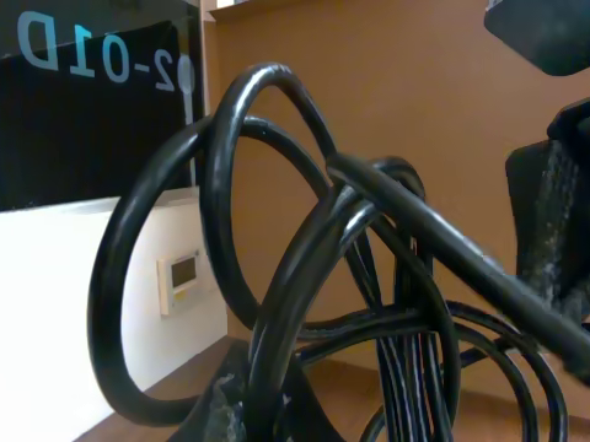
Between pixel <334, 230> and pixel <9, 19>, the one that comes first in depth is pixel <334, 230>.
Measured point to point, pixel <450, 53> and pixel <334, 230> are 754 mm apart.
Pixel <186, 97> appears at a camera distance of 930 mm.
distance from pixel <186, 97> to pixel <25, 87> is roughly 385 mm
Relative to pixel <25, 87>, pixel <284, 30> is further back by 278 mm.
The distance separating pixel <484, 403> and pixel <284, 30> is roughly 857 mm.
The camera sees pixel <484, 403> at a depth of 771 mm.
